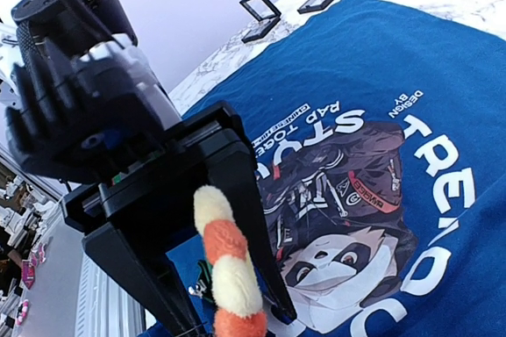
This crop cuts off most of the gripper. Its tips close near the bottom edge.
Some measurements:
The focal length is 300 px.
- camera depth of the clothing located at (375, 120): 22.2 cm
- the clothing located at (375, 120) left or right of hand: right
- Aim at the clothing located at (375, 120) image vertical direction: up
